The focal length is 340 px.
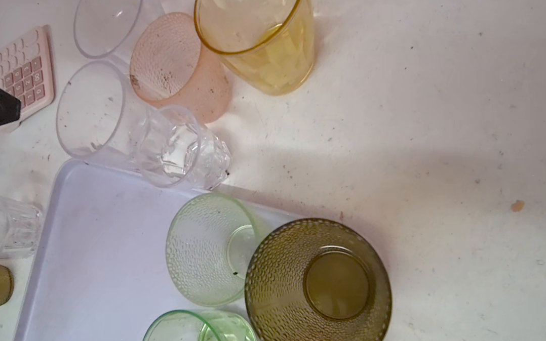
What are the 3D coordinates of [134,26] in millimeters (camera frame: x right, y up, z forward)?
(-118, 113, 285)

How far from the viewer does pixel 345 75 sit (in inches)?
12.29

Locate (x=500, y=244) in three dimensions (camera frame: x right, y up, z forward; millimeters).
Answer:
(148, -48, 251)

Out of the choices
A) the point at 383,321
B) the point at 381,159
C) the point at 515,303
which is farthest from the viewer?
the point at 381,159

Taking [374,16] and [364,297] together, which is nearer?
[364,297]

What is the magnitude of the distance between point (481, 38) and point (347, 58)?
0.091m

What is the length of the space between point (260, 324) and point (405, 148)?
171 mm

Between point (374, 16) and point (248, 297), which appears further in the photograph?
point (374, 16)

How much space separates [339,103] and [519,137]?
4.79 inches

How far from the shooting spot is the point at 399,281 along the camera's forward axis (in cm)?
26.2

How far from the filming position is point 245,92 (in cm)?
33.9

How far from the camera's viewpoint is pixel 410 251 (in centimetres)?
26.4

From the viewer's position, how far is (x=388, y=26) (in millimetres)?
311

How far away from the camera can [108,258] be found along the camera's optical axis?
13.57 inches

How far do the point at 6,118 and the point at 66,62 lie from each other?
0.793ft

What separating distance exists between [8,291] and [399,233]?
1.512 feet

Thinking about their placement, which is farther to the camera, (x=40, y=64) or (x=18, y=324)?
(x=40, y=64)

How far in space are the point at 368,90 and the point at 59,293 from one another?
0.386 m

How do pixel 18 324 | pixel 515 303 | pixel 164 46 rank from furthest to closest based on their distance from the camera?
pixel 18 324 → pixel 164 46 → pixel 515 303

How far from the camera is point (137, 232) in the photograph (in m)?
0.341

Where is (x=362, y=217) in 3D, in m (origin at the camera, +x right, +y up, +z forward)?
(0.068, -0.036, 0.280)

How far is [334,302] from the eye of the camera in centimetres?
26.3

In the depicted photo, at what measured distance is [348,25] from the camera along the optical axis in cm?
32.2
